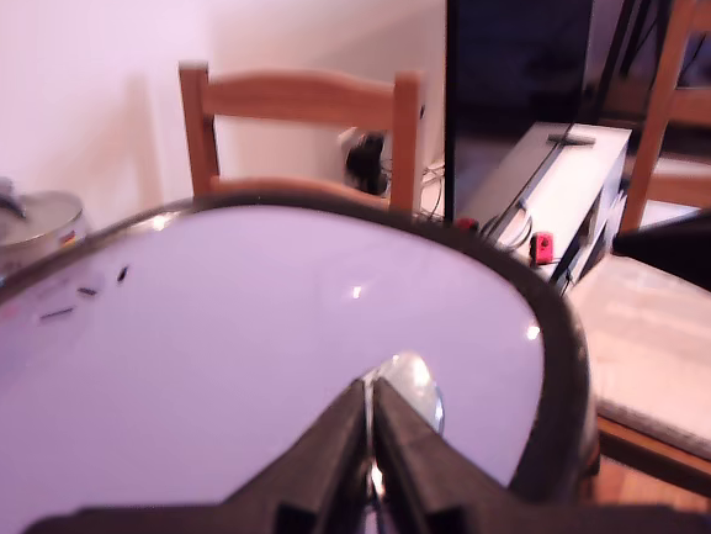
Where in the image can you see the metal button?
(415, 385)

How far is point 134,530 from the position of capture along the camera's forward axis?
5.5cm

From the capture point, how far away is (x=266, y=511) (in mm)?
58

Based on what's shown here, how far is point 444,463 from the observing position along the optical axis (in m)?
0.090

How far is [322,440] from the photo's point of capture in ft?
0.326

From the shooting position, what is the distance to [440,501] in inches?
3.09

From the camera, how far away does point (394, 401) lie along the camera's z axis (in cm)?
11.6

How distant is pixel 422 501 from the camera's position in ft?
0.260

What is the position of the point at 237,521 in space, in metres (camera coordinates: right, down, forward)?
(-0.012, 0.026, 0.056)

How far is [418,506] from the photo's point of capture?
0.259ft
